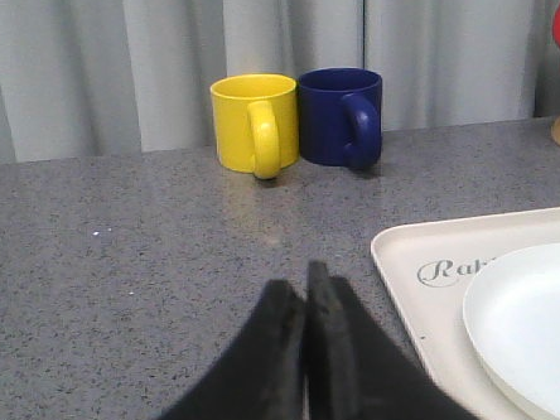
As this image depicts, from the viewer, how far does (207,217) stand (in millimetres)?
550

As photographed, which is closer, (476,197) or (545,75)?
(476,197)

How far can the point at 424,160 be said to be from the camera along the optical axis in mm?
633

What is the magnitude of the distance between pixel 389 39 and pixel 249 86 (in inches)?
6.34

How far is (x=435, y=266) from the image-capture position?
456 mm

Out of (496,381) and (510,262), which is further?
(510,262)

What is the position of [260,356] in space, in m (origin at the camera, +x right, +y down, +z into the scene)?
(-0.003, 0.021, 0.090)

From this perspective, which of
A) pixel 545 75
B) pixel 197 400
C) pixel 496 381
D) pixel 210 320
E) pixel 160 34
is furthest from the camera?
pixel 545 75

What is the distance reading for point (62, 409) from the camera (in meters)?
0.36

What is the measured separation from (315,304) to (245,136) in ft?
1.67

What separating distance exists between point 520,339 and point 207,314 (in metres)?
0.20

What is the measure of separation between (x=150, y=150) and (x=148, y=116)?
0.04 metres

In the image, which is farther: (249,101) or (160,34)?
(160,34)

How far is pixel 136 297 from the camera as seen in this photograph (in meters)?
0.45

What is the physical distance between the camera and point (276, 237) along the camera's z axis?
20.12 inches

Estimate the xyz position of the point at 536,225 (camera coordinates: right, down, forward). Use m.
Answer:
(0.208, 0.012, 0.496)

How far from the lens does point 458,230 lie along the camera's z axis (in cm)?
49.3

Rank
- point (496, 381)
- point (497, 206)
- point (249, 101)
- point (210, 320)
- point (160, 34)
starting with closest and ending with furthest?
1. point (496, 381)
2. point (210, 320)
3. point (497, 206)
4. point (249, 101)
5. point (160, 34)

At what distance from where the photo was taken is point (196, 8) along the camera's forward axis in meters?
0.66

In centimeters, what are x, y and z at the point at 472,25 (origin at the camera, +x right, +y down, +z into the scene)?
(21.2, -20.3, 66.8)

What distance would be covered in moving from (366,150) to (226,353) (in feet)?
1.66

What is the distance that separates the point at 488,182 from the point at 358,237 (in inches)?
6.34

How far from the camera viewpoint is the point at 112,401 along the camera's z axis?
0.36 meters
